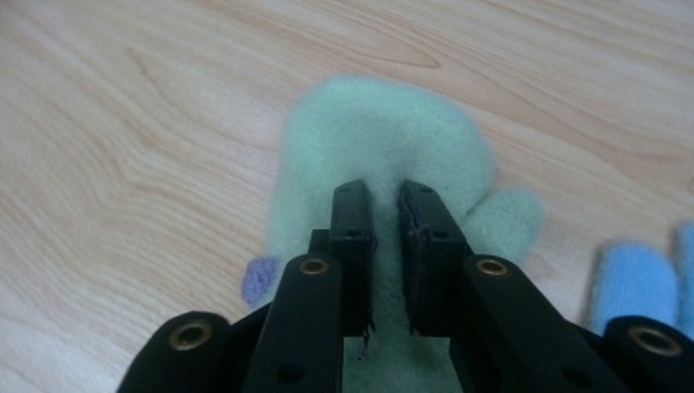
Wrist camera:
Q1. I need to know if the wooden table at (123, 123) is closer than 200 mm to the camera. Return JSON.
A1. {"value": true}

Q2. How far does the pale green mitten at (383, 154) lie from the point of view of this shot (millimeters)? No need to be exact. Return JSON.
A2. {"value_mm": 109}

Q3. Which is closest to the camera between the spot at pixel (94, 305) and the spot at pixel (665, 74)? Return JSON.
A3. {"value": "spot at pixel (94, 305)"}

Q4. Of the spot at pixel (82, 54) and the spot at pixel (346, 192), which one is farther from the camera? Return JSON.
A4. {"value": "spot at pixel (82, 54)"}

